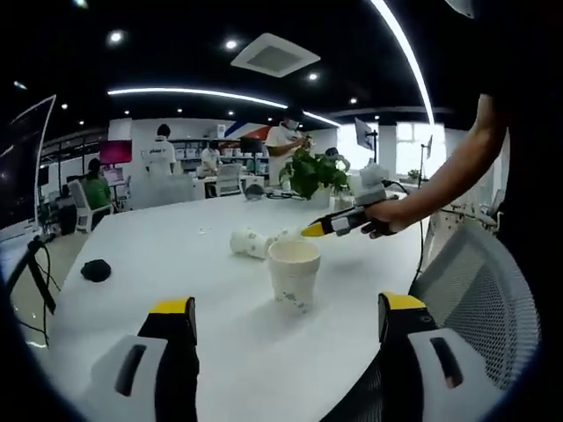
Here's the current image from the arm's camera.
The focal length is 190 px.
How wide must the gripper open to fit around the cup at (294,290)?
approximately 59 millimeters
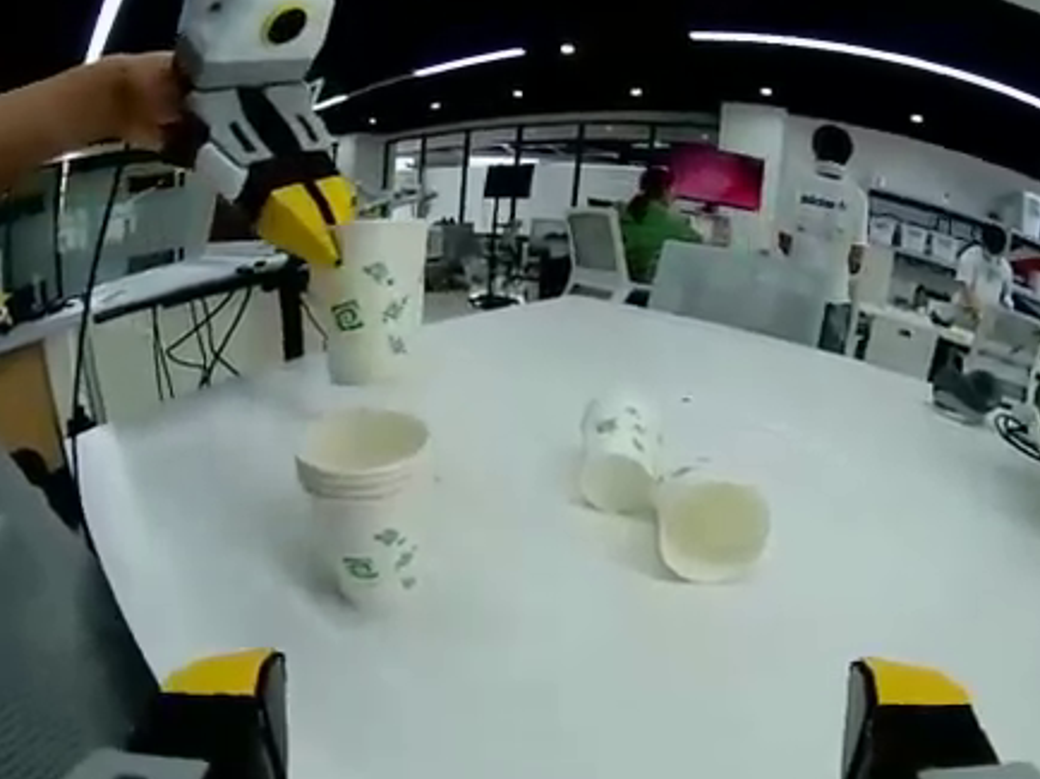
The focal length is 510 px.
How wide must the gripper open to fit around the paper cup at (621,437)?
approximately 55 millimeters
